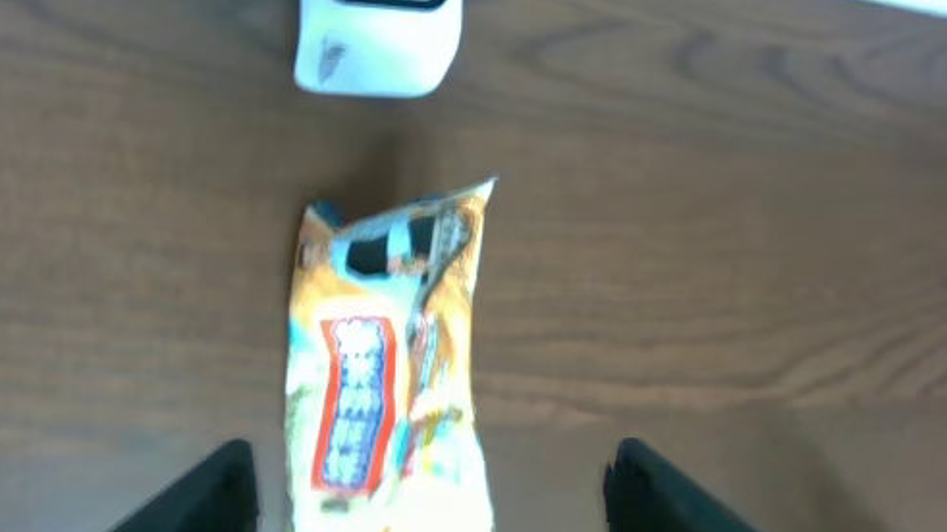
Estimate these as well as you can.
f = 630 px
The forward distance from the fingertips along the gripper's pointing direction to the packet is 16.6 cm.
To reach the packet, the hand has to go left.
